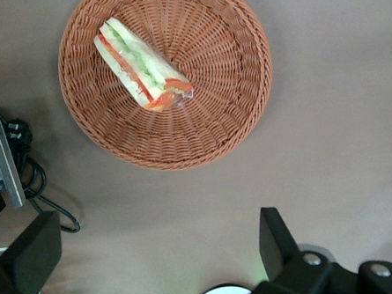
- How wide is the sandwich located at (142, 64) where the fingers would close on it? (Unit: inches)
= 2.4
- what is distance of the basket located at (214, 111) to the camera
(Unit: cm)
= 53.6
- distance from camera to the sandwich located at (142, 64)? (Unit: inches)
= 16.6
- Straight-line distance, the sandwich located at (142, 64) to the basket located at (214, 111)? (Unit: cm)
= 15.9
